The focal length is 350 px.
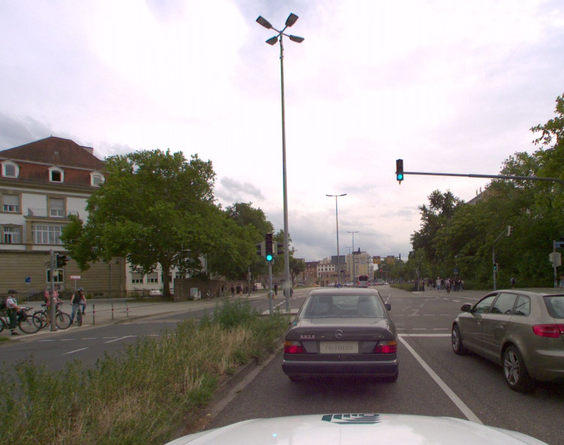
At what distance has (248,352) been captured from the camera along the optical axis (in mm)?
6258

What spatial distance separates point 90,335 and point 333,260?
33.0 meters

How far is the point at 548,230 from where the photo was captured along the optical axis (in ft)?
102

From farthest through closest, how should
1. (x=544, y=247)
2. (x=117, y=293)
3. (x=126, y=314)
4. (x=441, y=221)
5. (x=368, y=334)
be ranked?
(x=441, y=221) → (x=117, y=293) → (x=544, y=247) → (x=126, y=314) → (x=368, y=334)

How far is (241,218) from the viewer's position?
6906cm

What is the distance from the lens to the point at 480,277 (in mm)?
39427

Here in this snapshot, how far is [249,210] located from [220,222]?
28.6 meters

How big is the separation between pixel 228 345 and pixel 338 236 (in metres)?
38.3

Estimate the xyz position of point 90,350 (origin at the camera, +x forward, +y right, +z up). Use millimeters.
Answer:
(9803, -4845, -3318)

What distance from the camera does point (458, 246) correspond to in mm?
52073

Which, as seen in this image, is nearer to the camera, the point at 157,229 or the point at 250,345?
the point at 250,345

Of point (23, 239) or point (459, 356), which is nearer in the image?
point (459, 356)

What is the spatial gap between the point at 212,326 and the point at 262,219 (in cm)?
6681

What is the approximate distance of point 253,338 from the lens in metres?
6.80

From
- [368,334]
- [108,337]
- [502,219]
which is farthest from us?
[502,219]

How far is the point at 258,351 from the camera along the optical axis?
259 inches

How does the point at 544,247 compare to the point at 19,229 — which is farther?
the point at 19,229

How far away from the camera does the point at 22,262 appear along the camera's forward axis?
4804 cm

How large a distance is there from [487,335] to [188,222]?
3604cm

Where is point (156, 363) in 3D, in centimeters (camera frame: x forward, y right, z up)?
(493, -165, -190)

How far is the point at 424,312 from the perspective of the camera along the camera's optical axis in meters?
16.0

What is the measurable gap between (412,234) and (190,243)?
46157 mm

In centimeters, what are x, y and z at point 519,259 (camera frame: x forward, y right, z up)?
(3922, 2935, -416)
